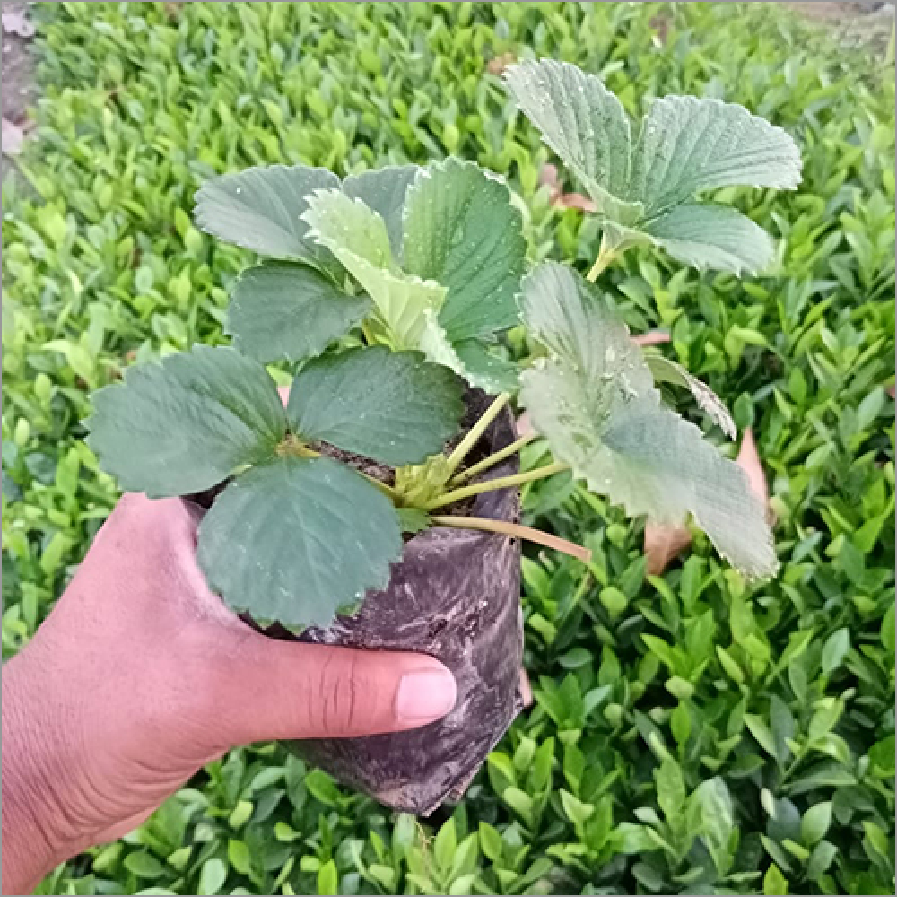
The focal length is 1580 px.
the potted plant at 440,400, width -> roughly 17.2 cm
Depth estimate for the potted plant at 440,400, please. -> The camera is 39.2 cm from the potted plant at 440,400.
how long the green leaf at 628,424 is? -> Roughly 8.6 cm at its longest.
